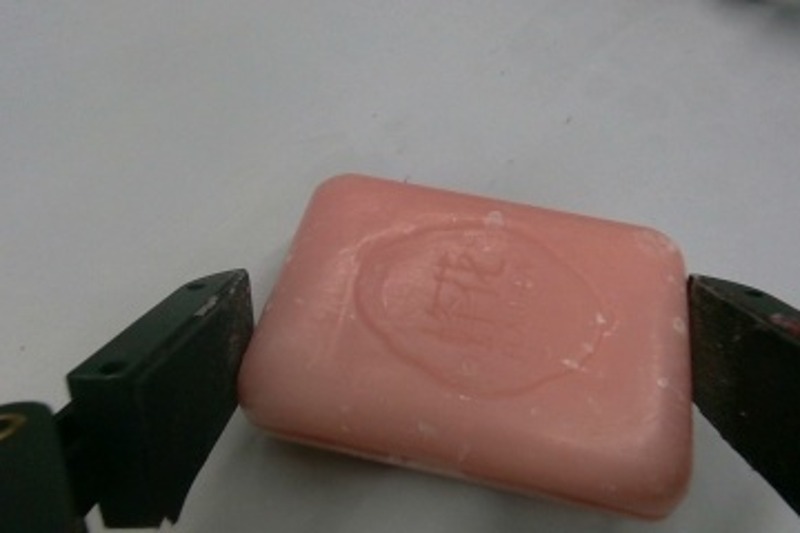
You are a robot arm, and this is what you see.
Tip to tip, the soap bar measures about 6.9 cm.
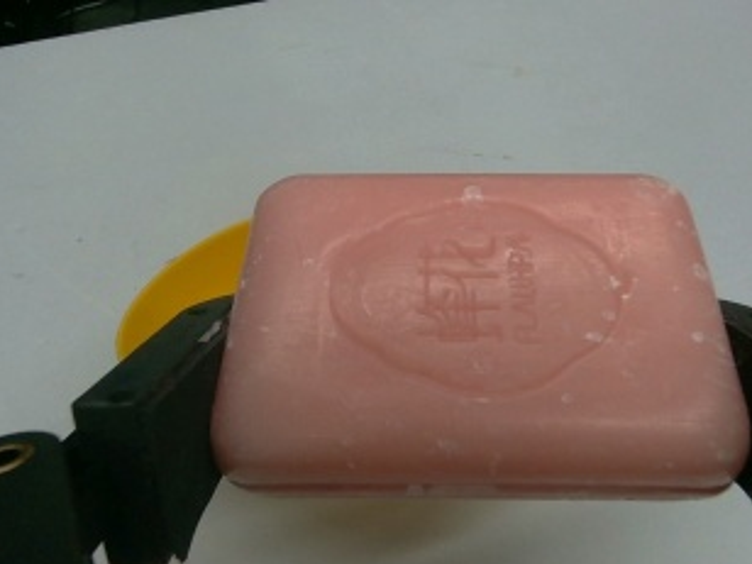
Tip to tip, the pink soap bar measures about 7.2 cm.
